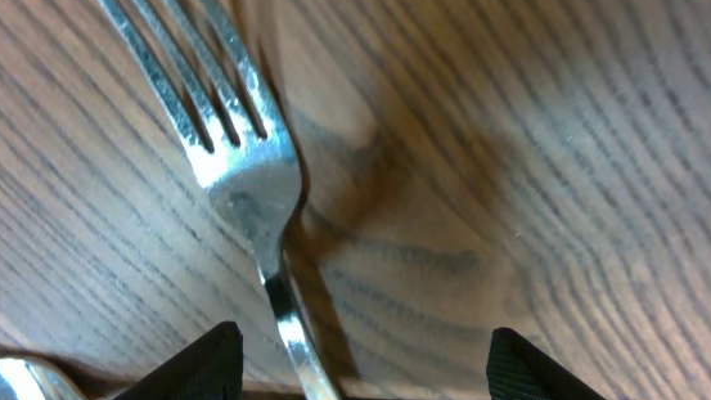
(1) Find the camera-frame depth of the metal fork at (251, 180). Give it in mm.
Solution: 101 mm
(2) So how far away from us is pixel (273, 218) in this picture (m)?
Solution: 0.104 m
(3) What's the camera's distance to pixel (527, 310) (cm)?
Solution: 10.5 cm
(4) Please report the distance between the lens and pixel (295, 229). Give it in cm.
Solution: 10.4 cm
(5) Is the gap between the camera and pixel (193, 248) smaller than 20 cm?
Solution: Yes
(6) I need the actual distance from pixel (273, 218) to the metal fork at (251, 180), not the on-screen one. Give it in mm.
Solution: 11 mm
